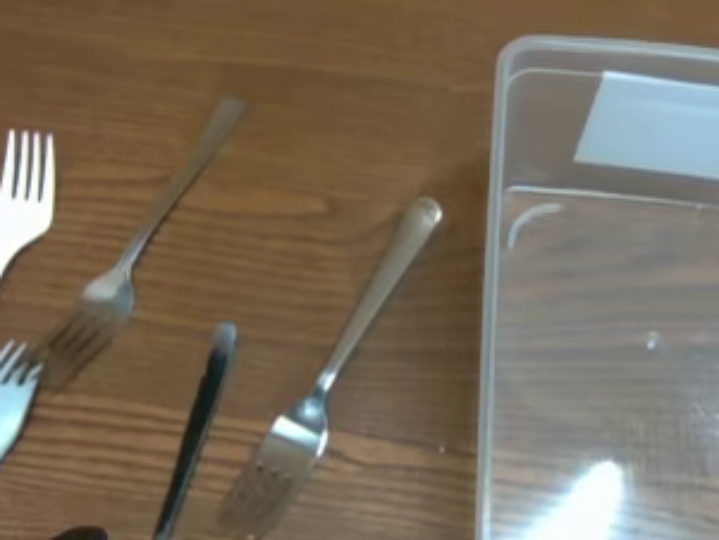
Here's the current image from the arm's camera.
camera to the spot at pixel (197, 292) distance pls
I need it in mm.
391 millimeters.
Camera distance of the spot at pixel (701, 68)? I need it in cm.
33.1 centimeters.
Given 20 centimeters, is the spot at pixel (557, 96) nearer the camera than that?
No.
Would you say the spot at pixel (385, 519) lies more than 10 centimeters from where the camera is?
Yes.
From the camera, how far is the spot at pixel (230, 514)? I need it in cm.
33.8 centimeters.
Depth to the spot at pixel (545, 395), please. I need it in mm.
358 millimeters.
